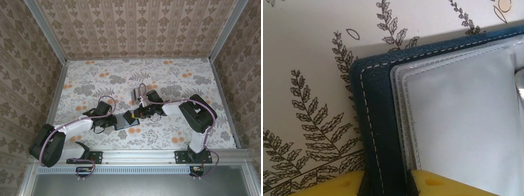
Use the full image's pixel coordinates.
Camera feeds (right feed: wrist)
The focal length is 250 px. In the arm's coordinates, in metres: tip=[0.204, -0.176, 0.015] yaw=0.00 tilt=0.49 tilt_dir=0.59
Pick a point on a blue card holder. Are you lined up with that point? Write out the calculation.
Blue card holder: pixel (369, 109)
Going straight down, the gripper lands at: (388, 180)
Error right in the image ≈ -0.008 m
Error up in the image ≈ 0.030 m
Image right, in the arm's axes = (cos(yaw), sin(yaw)) = (cos(0.00), sin(0.00)) = (1.000, 0.000)
Image up, in the arm's axes = (-sin(yaw), cos(yaw)) = (0.000, 1.000)
Move = error right · image right + error up · image up = -0.008 · (1.000, 0.000) + 0.030 · (0.000, 1.000) = (-0.008, 0.030) m
Target = tip + move = (0.204, -0.176) + (-0.008, 0.030) = (0.196, -0.146) m
Length of the move = √((-0.008)² + 0.030²) = 0.031 m
Lined up (within 0.02 m)? 0.031 ≥ 0.02, so no
